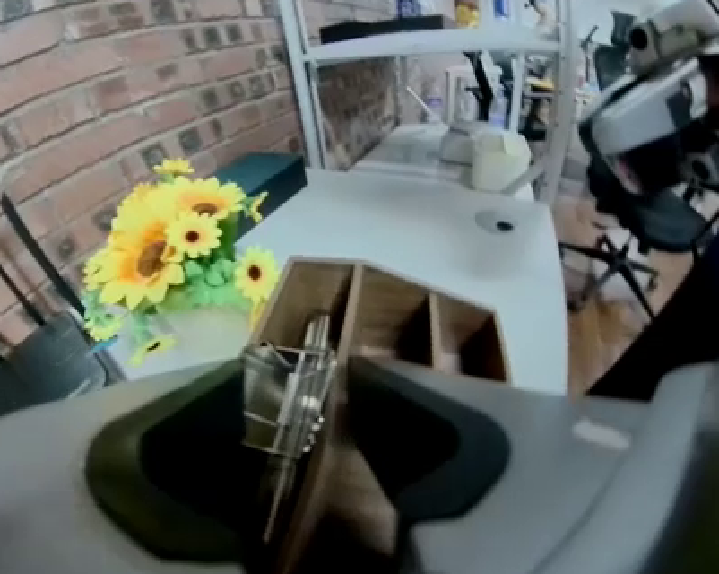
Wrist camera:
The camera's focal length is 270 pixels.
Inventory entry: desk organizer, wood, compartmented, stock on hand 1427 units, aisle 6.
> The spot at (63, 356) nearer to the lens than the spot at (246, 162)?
yes
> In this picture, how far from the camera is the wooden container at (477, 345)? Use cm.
23.0 centimetres
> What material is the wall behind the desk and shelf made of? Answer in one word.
Brick
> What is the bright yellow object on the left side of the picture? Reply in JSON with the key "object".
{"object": "sunflowers"}
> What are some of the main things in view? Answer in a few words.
Flowers, wooden organizer, desk, shelf, office chair, brick wall
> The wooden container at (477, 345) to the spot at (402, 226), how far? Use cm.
22.4 centimetres
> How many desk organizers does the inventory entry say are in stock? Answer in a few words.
1427 units
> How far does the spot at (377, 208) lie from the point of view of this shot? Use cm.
44.0 centimetres
